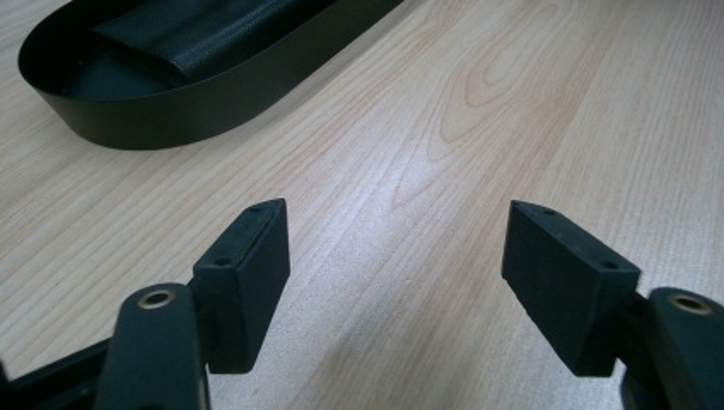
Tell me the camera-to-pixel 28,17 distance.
11.7 in.
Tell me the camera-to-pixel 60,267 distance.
5.9 in.
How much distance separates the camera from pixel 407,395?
4.5 in.
